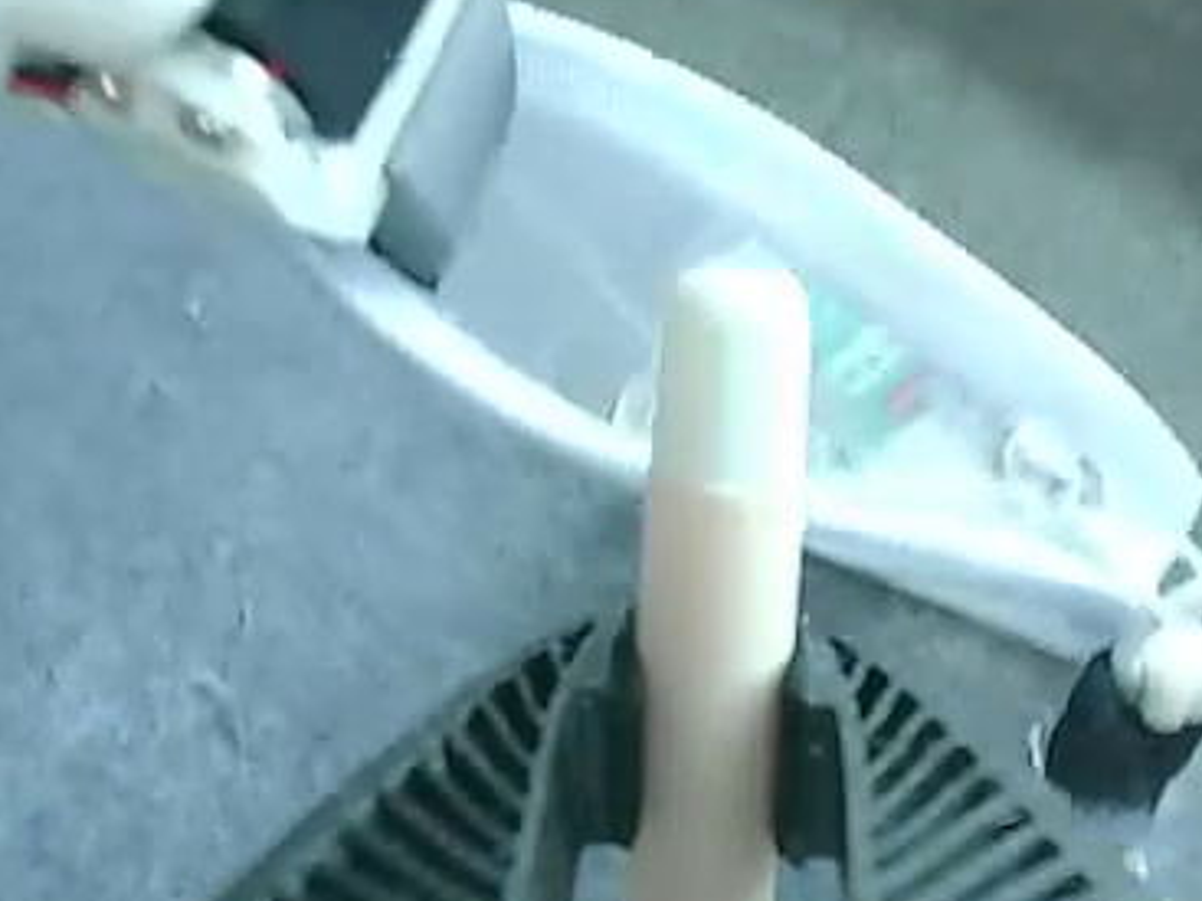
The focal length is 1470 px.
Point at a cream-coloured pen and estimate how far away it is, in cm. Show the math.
Pixel: (709, 535)
Endpoints: (644, 706), (778, 715)
Size in the image = sqrt((778 - 644)^2 + (715 - 706)^2) = 134 px
Physical size ≈ 1.1 cm
Distance from the camera = focal length * physical size / size in the image = 1470 * 1.1 / 134 = 12.1 cm
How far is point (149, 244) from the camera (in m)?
0.43
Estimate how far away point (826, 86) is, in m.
0.47
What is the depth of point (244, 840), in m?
0.32
